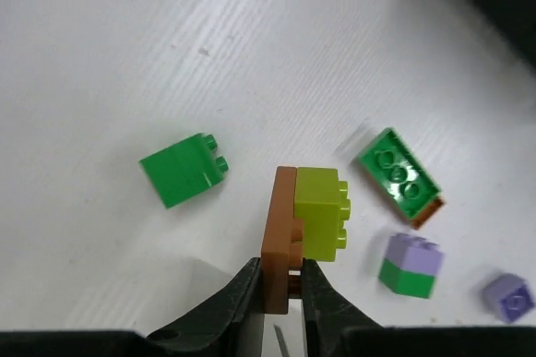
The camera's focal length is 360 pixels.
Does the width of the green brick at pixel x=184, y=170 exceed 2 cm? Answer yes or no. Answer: Yes.
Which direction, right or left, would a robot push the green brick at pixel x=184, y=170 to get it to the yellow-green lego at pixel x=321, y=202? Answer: Right.
